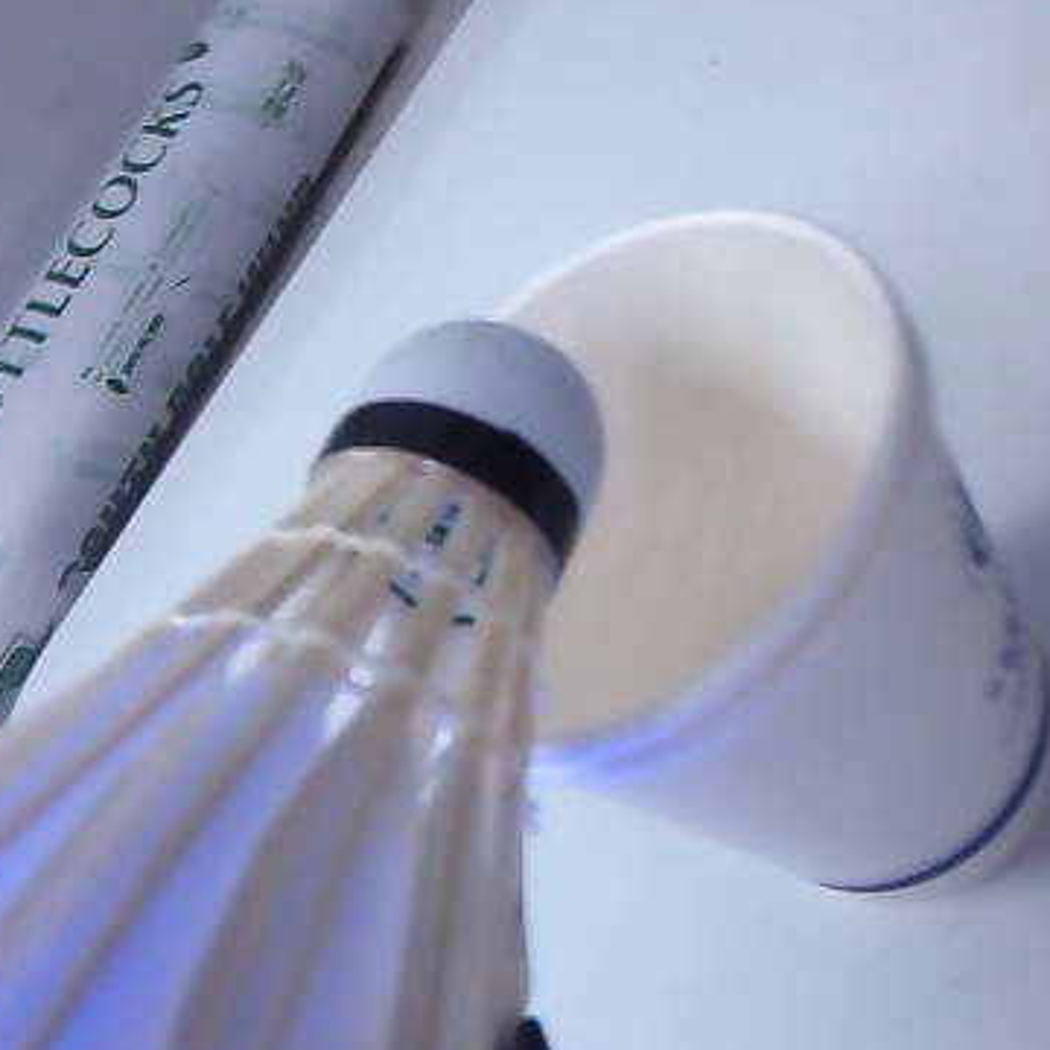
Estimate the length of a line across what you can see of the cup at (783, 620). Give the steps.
Real span ≈ 9.2 cm
Edges: (747, 213), (807, 878)
Span in the image = sqrt((807 - 747)^2 + (878 - 213)^2) = 668 px
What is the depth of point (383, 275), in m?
0.377
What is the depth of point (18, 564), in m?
0.456
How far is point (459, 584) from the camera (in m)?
0.102
